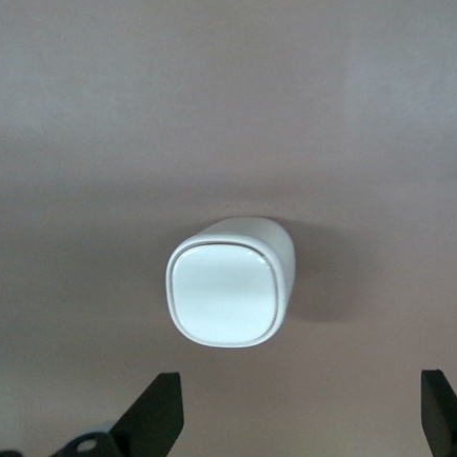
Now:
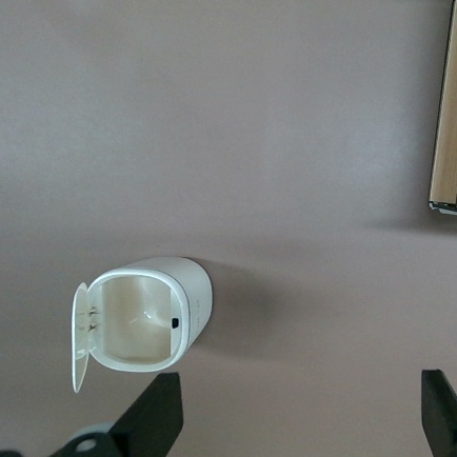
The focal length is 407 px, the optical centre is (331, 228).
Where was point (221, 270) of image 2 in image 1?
[301, 229]
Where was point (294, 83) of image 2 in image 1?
[382, 5]
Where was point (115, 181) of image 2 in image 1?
[176, 134]
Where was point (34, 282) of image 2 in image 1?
[97, 250]
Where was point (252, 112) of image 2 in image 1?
[331, 43]
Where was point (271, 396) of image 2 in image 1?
[357, 362]
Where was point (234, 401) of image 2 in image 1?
[317, 368]
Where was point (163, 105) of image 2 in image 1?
[226, 40]
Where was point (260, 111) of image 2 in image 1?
[342, 42]
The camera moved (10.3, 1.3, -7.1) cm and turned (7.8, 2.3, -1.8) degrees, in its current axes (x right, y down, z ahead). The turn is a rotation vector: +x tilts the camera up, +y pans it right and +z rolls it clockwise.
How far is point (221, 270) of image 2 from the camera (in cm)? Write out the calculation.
In image 1: (301, 229)
Lens distortion: small
With the camera's turn undone = (301, 229) rotated by (-7.8, -2.3, 1.8) degrees = (283, 284)
Parallax in x = 283 - 221 = 62 px
Pixels from centre = 283 - 331 = -48 px
Depth = (focal length * move right - pixels from centre * move ahead) / parallax = (407 * 10.3 - (-48) * (-7.1)) / 62 = (4192.1 - 340.8) / 62 = 3851.3 / 62 = 62.1 cm
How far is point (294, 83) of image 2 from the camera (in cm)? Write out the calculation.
In image 1: (382, 5)
Lens distortion: small
With the camera's turn undone = (382, 5) rotated by (-7.8, -2.3, 1.8) degrees = (369, 75)
Parallax in x = 369 - 294 = 75 px
Pixels from centre = 369 - 331 = 38 px
Depth = (focal length * move right - pixels from centre * move ahead) / parallax = (407 * 10.3 - 38 * (-7.1)) / 75 = (4192.1 - (-269.8)) / 75 = 4461.9 / 75 = 59.5 cm
